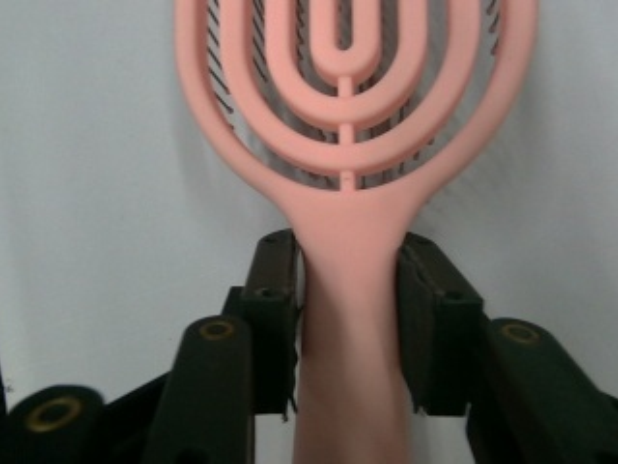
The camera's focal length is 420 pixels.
<question>Camera-to-pixel (549, 74) range (inches)? No need to be exact.</question>
<answer>5 inches</answer>
<question>Using depth, how far is pixel (512, 325) from pixel (549, 74) (inches)? No need to be exact.</question>
<answer>3 inches</answer>
<question>For pixel (520, 354) and pixel (568, 323), whose distance to the camera is larger?</question>
<answer>Pixel (568, 323)</answer>
<question>At what distance from the camera does pixel (512, 325) appear (inches)? No need to be exact.</question>
<answer>3 inches</answer>
<question>Pixel (348, 231) or pixel (582, 362): which one is farther away from the camera?</question>
<answer>Pixel (582, 362)</answer>
<question>What depth does the camera see pixel (53, 370) at (inches)? No need to be exact.</question>
<answer>5 inches</answer>
